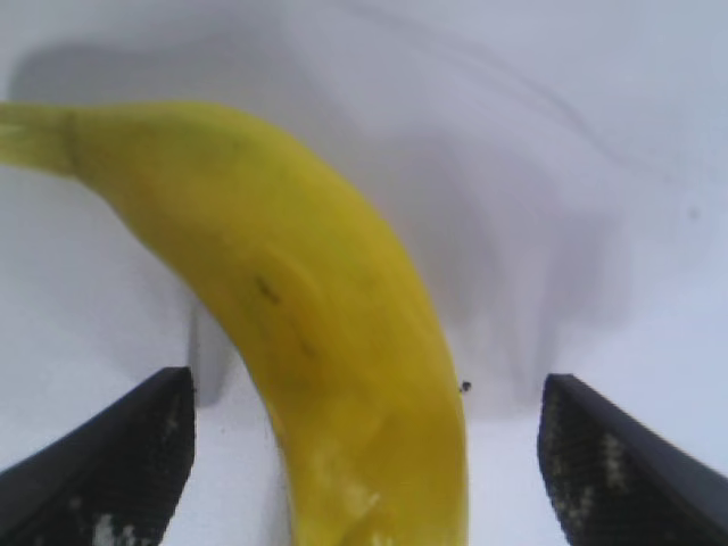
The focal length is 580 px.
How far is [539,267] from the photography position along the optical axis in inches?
5.19

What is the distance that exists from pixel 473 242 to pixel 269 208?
0.05 metres

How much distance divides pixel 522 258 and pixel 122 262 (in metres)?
0.09

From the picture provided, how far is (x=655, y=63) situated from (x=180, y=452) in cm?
12.8

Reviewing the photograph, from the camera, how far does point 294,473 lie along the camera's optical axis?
0.339 ft

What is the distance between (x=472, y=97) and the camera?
12.6 cm

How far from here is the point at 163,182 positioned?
0.10 m

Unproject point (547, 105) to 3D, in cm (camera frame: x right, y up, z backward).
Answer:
(3.9, 3.4, -12.7)

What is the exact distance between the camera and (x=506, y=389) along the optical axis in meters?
0.14

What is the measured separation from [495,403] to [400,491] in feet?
0.13

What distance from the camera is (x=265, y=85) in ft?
0.40

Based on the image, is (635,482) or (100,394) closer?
(635,482)

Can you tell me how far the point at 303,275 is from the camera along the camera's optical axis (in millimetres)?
98

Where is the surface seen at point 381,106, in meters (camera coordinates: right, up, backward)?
(0.003, 0.033, -0.124)

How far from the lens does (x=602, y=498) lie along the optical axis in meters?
0.10

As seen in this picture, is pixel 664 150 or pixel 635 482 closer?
pixel 635 482

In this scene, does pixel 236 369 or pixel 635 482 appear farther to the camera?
pixel 236 369

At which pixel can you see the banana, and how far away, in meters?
(308,320), 0.098 meters
